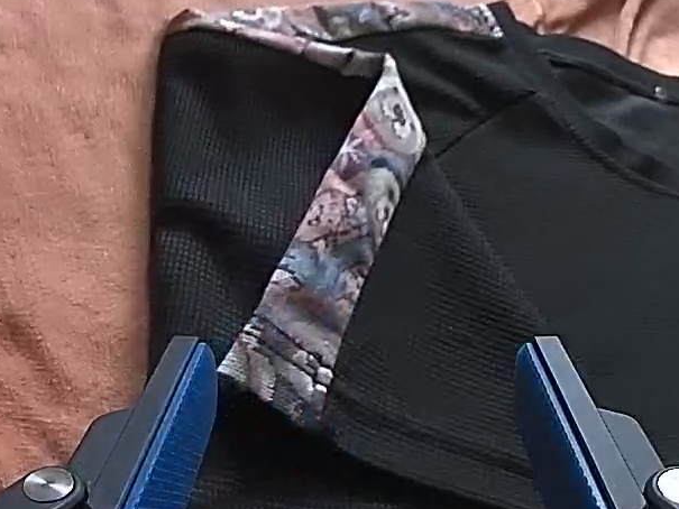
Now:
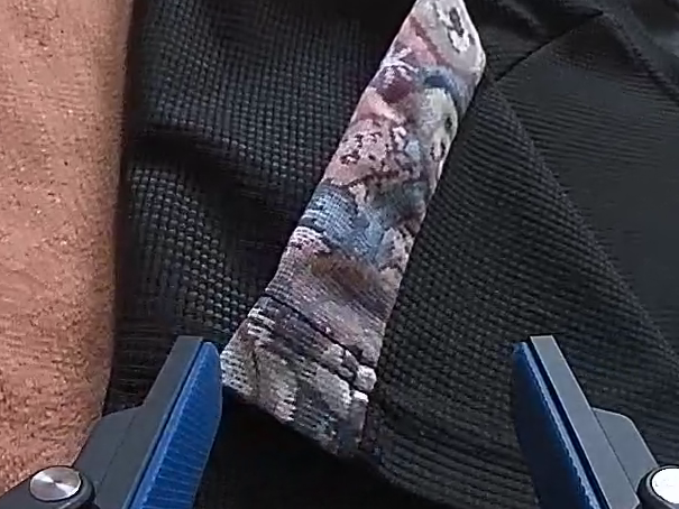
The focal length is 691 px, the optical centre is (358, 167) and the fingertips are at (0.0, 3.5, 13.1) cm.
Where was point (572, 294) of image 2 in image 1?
[494, 322]
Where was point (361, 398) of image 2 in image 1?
[321, 389]
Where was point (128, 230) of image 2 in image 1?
[156, 274]
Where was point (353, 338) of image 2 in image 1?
[316, 347]
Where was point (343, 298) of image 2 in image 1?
[309, 319]
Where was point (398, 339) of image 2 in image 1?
[351, 349]
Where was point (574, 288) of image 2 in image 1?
[495, 318]
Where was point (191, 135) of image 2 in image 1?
[200, 206]
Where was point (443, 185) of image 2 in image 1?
[388, 239]
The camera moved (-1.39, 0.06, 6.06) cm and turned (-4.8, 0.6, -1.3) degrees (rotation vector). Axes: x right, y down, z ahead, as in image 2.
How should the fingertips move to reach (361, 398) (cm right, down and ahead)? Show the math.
In image 1: (321, 389)
Lens distortion: small
Without the rotation = (321, 389) rotated by (4.8, -0.6, 1.3) degrees = (310, 326)
Shift in y = 326 - 398 = -72 px
Pixels from centre = 326 - 167 = 159 px
Depth = (focal length * move down - pixels from centre * move ahead) / shift = (691 * 0.06 - 159 * 6.06) / (-72) = (41.46 - 963.54) / (-72) = -922.08 / (-72) = 12.8 cm
Right of the camera ~ 0.1 cm
Down from the camera ~ 4.5 cm
From the fingertips = (right, down, depth) - fingertips = (0.1, 4.5, 12.8) - (0.0, 3.5, 13.1) = (0.1, 1.0, -0.3) cm
Would closing now pinch that exact spot? yes
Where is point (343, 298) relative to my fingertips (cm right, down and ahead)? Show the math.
In image 1: (309, 319)
Lens distortion: small
Without the rotation = (309, 319) rotated by (4.8, -0.6, 1.3) degrees = (300, 258)
Shift in x = 300 - 343 = -43 px
Pixels from centre = 300 - 358 = -58 px
Depth = (focal length * move right - pixels from centre * move ahead) / shift = (691 * (-1.39) - (-58) * 6.06) / (-43) = (-960.49 - (-351.48)) / (-43) = -609.01 / (-43) = 14.2 cm
Right of the camera = (x - centre x) * depth / focal length = (343 - 358) * 14.2 / 691 = -0.3 cm
Down from the camera = (y - centre y) * depth / focal length = (298 - 167) * 14.2 / 691 = 2.7 cm
From the fingertips = (right, down, depth) - fingertips = (-0.3, 2.7, 14.2) - (0.0, 3.5, 13.1) = (-0.3, -0.8, 1.1) cm
Would closing now pinch that exact spot? maybe
